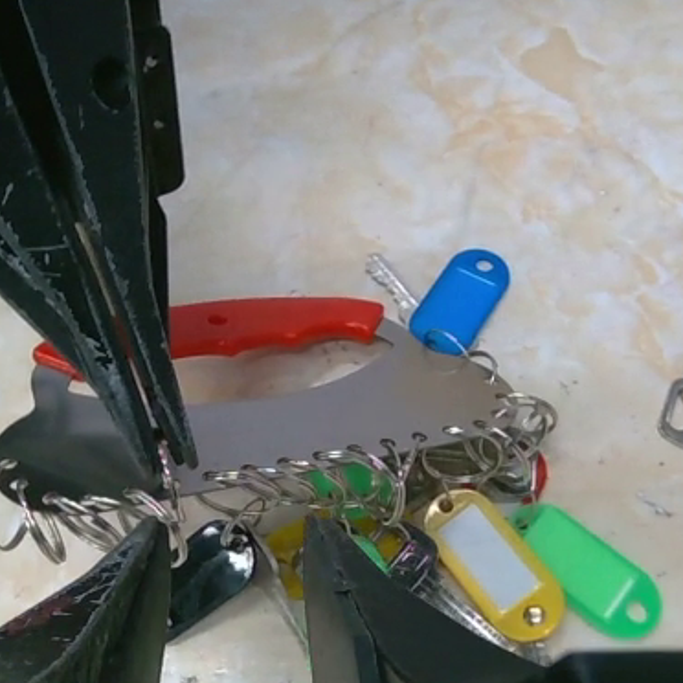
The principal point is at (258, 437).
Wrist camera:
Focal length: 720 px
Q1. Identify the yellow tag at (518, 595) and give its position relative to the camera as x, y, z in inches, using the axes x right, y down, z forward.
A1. [2.9, 1.8, 8.0]

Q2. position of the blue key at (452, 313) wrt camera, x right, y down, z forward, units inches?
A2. [2.6, -1.7, 9.6]

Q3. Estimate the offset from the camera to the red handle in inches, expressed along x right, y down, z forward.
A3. [-0.4, -1.5, 9.4]

